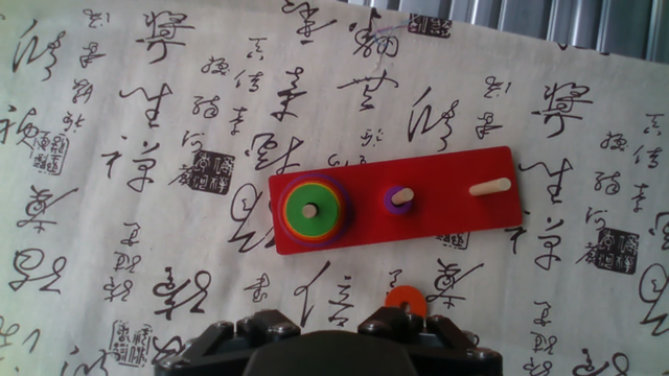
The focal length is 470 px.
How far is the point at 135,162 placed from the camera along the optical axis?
35.4 cm

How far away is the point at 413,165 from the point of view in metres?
0.34

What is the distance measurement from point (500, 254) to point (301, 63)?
20.6 cm

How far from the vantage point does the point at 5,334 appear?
1.113ft

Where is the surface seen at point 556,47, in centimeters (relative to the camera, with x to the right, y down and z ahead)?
(16.2, -10.1, 35.1)

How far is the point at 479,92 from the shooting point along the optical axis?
14.07 inches

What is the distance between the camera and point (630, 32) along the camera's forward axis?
1.192 feet

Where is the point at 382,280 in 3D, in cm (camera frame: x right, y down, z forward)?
(3.2, 7.1, 34.5)

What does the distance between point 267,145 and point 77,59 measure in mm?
159

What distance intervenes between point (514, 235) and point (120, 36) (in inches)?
13.10

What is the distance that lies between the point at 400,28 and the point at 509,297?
0.698 ft

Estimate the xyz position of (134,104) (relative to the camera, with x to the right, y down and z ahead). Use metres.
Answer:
(-0.154, -0.060, 0.358)

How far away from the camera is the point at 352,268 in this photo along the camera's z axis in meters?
0.35

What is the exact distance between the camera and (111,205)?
351 millimetres

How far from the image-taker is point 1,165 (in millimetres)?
354

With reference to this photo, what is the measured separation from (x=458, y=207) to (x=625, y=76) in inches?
6.33

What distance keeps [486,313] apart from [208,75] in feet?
0.89

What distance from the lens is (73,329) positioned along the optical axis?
0.34 metres
